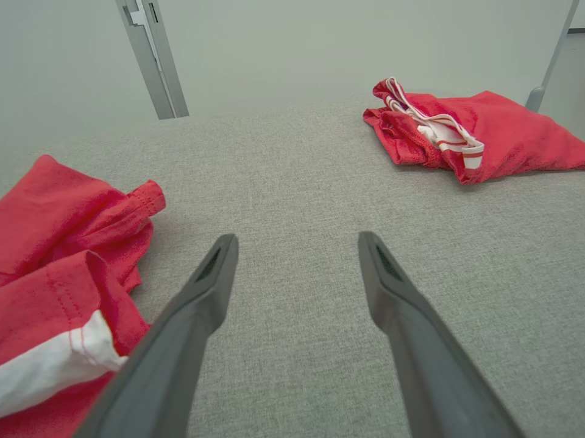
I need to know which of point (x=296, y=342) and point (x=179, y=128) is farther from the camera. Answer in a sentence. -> Point (x=179, y=128) is farther.
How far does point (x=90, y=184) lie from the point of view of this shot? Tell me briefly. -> 19.6 centimetres, roughly.
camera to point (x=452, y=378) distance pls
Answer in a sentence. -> The depth is 5.9 centimetres.
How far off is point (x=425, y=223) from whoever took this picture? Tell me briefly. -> 23.4 centimetres or so.
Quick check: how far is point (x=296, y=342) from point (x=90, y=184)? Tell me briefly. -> Somewhere around 16.9 centimetres.
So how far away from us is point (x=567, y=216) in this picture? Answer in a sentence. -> I'd estimate 23.7 centimetres.
